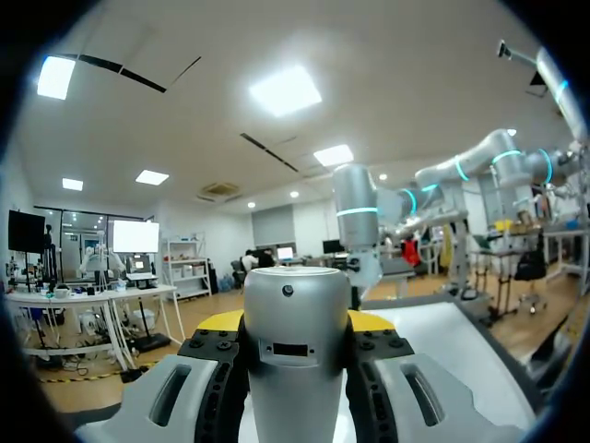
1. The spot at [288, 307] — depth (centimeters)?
Looks like 7 centimetres.
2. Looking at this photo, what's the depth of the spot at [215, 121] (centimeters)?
That's 201 centimetres.
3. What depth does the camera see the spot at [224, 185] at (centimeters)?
That's 410 centimetres.
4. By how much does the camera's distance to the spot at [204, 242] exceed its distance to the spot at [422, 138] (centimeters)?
220 centimetres farther.
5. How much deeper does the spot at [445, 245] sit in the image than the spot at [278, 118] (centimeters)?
Depth difference is 125 centimetres.
